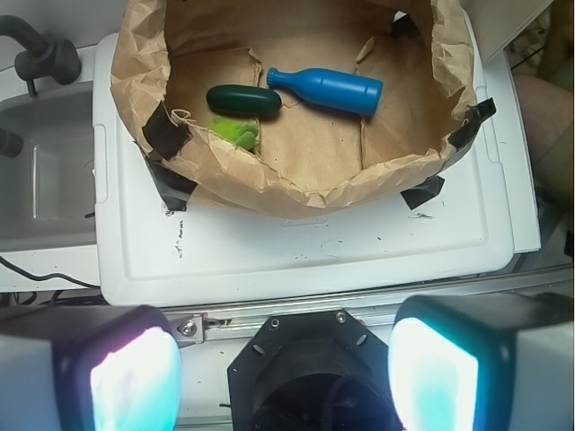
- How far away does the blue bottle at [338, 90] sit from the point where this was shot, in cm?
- 26.9 cm.
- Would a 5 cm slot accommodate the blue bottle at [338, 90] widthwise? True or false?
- True.
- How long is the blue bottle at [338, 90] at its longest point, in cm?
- 10.9 cm.
